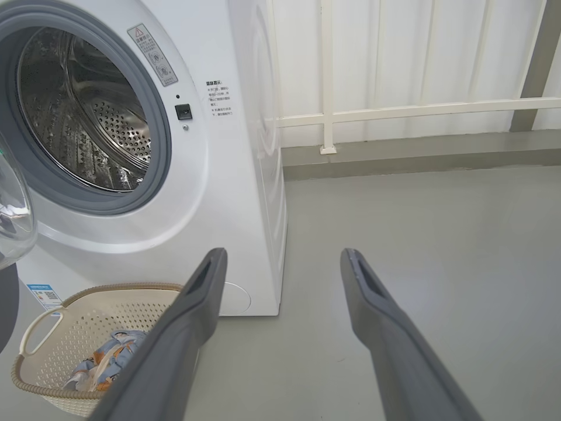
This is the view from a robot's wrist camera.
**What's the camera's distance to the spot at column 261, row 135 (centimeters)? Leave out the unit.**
50.2

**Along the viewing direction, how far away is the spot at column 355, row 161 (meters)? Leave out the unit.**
1.170

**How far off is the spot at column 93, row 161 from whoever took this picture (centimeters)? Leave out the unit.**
57.0

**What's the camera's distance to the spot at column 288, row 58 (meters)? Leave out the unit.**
1.097

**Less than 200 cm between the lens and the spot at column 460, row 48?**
Yes.

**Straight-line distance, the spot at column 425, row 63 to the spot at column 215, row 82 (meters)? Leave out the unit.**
0.966

